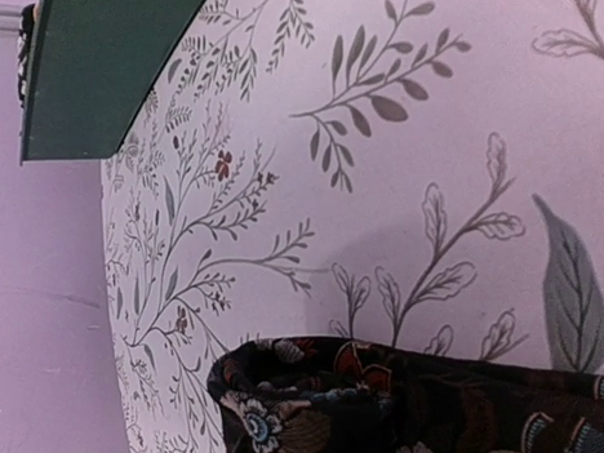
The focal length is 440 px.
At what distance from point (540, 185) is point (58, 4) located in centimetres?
21.1

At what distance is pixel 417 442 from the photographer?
0.09m

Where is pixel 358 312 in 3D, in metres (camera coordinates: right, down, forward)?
(0.015, 0.023, 0.118)

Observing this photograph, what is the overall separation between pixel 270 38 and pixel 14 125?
1.414ft

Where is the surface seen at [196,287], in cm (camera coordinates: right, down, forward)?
(-5.1, 2.9, 20.7)

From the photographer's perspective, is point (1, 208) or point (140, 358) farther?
point (1, 208)

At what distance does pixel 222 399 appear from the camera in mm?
87

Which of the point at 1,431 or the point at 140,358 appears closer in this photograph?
the point at 140,358

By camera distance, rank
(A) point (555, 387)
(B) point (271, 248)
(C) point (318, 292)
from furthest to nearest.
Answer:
1. (B) point (271, 248)
2. (C) point (318, 292)
3. (A) point (555, 387)

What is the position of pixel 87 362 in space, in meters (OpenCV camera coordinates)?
(-0.226, 0.142, 0.411)

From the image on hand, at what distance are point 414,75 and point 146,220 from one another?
0.22m

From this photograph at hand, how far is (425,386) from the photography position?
0.289 feet

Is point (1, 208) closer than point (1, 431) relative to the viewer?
No

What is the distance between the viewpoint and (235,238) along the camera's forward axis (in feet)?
0.57

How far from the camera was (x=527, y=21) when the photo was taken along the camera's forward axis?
76mm

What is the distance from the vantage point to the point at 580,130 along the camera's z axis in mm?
69

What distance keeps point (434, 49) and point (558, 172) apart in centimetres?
4.3

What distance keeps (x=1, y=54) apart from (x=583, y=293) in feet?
2.03

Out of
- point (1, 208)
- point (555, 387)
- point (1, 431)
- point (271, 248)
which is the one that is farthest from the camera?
point (1, 208)

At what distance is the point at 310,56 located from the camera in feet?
0.45

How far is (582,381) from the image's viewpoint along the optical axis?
0.212 feet

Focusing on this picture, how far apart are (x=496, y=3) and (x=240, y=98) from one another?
113 millimetres

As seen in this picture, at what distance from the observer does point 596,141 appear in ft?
0.22
